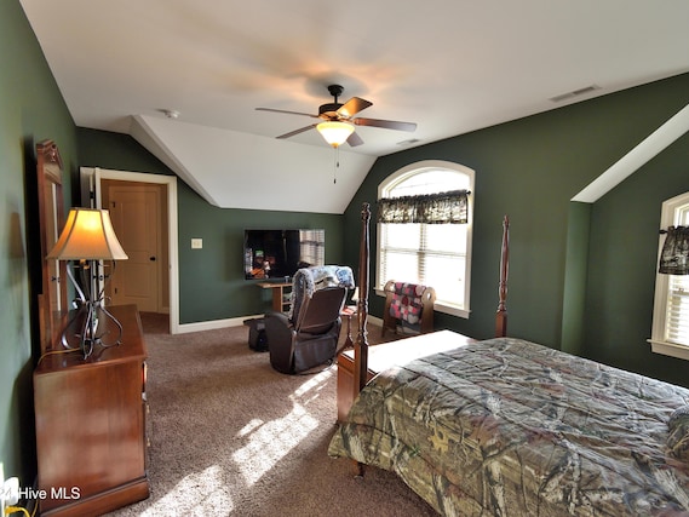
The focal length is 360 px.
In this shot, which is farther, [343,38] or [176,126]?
[176,126]

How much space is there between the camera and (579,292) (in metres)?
3.43

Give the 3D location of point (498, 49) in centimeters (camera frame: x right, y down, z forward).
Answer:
(96, -131, 223)

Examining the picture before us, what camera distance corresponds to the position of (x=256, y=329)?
14.6 ft

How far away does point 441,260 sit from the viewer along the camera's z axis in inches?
187

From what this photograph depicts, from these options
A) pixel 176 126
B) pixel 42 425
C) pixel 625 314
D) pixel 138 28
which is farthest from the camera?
pixel 176 126

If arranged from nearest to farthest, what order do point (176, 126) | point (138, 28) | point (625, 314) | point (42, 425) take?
1. point (42, 425)
2. point (138, 28)
3. point (625, 314)
4. point (176, 126)

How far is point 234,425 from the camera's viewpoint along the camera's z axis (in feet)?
9.28

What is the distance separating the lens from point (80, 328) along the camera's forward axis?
2447 millimetres

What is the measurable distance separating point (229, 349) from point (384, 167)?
3.36 metres

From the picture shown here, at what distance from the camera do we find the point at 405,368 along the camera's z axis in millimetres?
2218

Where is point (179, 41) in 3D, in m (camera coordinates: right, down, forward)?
(-1.02, -1.35, 2.29)

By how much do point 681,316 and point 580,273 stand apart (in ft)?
2.62

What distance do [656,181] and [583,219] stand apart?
0.62 meters

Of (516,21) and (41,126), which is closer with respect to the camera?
(516,21)

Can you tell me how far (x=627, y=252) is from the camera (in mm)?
3166

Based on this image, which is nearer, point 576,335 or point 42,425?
point 42,425

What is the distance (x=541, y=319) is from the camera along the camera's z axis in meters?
3.50

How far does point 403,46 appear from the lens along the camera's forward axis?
2.25m

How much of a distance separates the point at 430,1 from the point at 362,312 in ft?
5.82

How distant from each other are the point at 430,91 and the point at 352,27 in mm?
1105

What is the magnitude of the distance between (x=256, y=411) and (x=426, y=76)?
2.97 m

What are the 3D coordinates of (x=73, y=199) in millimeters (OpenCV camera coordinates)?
(-2922, -640, 4021)
